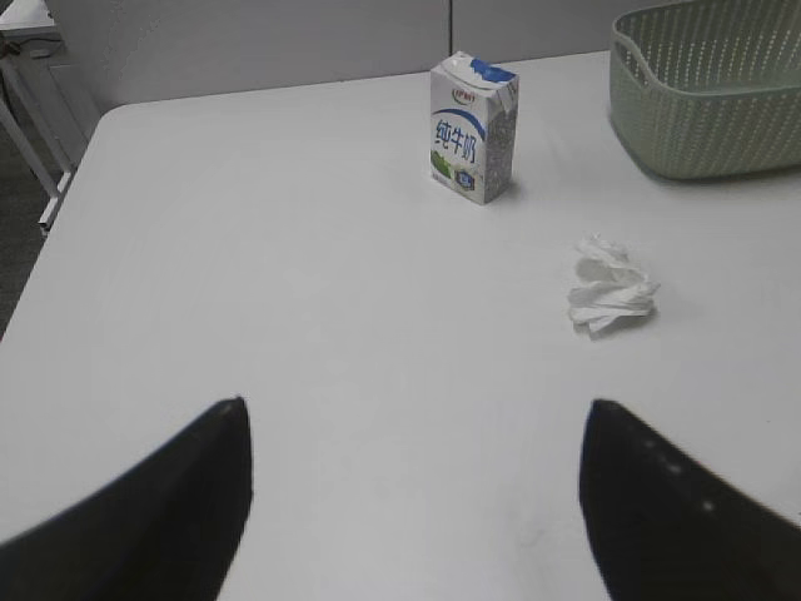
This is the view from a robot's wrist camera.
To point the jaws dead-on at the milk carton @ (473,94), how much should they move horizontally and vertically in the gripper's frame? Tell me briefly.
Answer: You'd move 1.9 inches to the right and 1.5 inches up.
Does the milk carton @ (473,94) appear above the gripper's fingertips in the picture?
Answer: Yes.
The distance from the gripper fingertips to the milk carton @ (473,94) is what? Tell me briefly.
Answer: The milk carton @ (473,94) sits 14.7 inches from the gripper's fingertips.
